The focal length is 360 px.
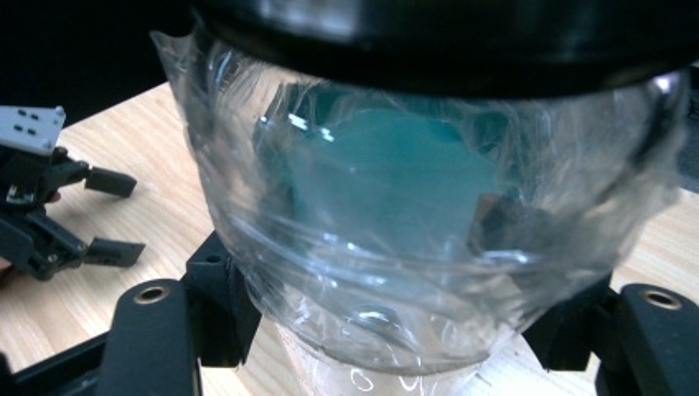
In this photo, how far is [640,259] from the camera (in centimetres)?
30.3

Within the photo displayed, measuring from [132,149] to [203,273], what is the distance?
1.417 ft

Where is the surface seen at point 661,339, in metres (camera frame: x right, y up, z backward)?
(0.046, -0.021, -0.053)

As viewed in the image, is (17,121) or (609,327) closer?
(609,327)

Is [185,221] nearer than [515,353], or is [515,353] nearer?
[515,353]

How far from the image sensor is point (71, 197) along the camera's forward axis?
37.5cm

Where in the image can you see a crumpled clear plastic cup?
(412, 240)

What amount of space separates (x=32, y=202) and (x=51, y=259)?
0.05 meters

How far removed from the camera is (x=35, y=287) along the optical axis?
11.84 inches

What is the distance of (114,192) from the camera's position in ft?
1.18

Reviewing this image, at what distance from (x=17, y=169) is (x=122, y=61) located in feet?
3.05

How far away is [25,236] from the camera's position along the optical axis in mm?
248

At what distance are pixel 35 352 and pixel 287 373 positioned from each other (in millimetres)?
190

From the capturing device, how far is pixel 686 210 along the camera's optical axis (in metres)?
0.34

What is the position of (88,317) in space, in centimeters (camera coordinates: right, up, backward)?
(-20.6, -9.5, -28.1)

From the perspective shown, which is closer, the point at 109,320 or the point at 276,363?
the point at 276,363

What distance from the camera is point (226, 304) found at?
71mm

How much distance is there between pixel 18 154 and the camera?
0.24m
